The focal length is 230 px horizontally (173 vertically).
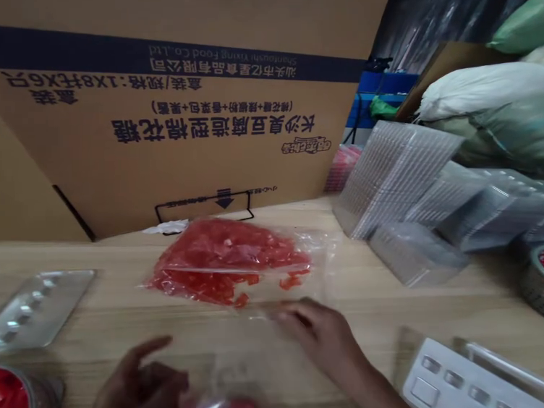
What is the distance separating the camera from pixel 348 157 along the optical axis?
70.6 centimetres

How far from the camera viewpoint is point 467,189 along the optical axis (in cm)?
51.3

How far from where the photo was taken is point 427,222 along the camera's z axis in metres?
0.601

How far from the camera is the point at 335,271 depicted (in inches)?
20.31

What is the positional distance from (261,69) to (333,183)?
0.506 meters

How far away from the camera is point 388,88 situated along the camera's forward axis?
1.430 metres

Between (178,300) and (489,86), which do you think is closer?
(178,300)

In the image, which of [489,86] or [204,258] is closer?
[204,258]

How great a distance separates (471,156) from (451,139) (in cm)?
87.5

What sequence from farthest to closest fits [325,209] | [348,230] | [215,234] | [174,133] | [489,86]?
[489,86]
[325,209]
[348,230]
[215,234]
[174,133]

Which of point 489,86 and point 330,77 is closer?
point 330,77

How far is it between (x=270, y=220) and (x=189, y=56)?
18.78 inches

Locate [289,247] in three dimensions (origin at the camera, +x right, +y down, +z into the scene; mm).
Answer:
(40, 129, 539)

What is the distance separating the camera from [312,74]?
16.71 inches

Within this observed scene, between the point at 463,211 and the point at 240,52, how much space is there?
26.15 inches

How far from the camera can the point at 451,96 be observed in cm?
97.5

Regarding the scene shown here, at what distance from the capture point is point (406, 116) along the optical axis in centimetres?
127.1

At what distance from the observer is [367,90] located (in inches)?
55.93

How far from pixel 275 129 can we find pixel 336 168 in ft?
1.028

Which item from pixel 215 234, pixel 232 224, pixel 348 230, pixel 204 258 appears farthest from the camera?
pixel 348 230

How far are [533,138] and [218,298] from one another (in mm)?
1101

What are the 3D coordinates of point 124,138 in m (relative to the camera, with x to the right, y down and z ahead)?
(-0.258, -0.152, 0.380)

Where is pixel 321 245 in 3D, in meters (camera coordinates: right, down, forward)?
(0.115, 0.126, 0.556)
